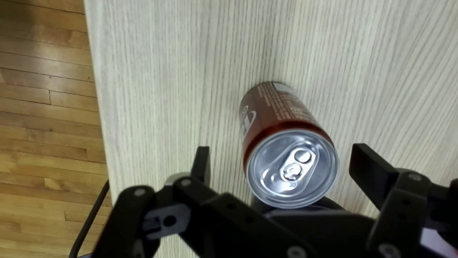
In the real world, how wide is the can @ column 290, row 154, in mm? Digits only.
49
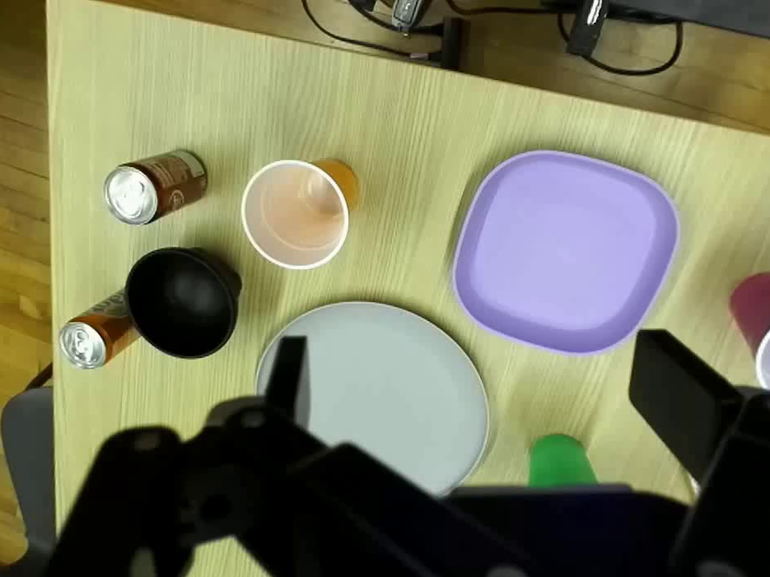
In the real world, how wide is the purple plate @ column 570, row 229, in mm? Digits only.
185
